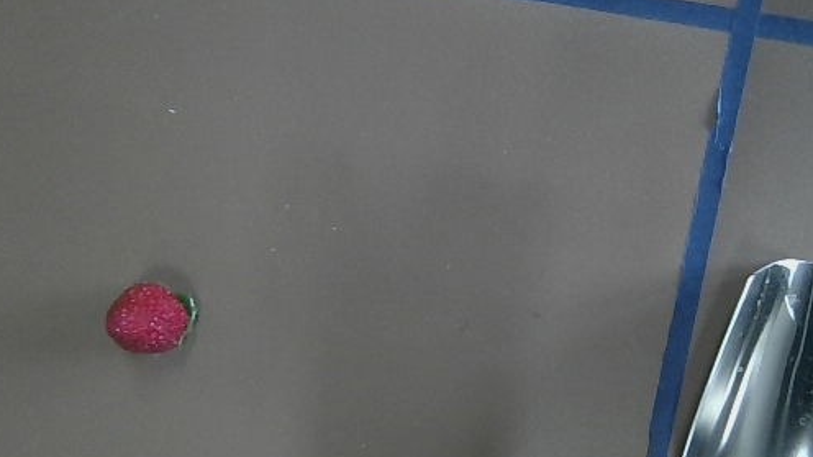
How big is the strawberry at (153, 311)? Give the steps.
Physical size ≈ 2.9 cm
Opposite edges: (137, 351), (163, 287)
Size in pixels = √((163 − 137)² + (351 − 287)²) = 69 px
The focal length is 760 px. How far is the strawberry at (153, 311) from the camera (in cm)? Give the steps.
Depth = focal length × physical size / size in pixels = 760 × 2.9 / 69 = 31.9 cm
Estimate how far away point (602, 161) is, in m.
0.32
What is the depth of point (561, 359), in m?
0.33
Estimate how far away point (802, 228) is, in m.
0.32
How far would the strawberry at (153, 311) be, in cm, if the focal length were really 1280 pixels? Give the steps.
Depth = focal length × physical size / size in pixels = 1280 × 2.9 / 69 = 53.8 cm
